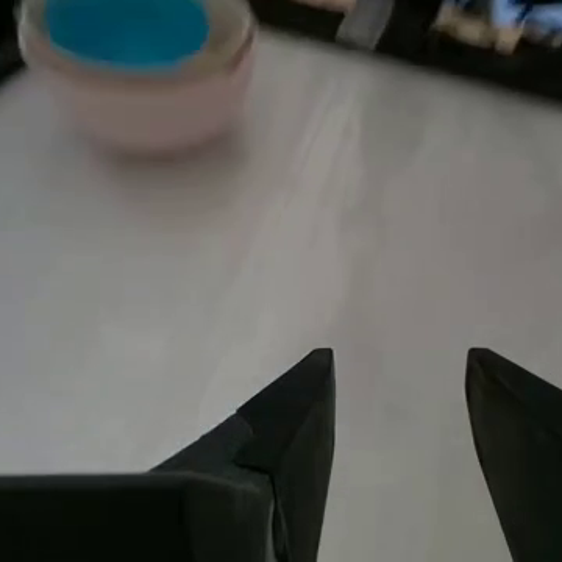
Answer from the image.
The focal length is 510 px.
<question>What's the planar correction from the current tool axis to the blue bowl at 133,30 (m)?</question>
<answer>The gripper should go 0.191 m to the left and 0.112 m up.</answer>
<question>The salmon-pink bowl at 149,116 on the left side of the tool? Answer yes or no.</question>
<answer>yes</answer>
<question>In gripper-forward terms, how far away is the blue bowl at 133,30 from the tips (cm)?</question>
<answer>That'd be 35.7 cm.</answer>
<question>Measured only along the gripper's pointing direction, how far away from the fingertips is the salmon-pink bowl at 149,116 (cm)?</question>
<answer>Around 33.3 cm forward.</answer>
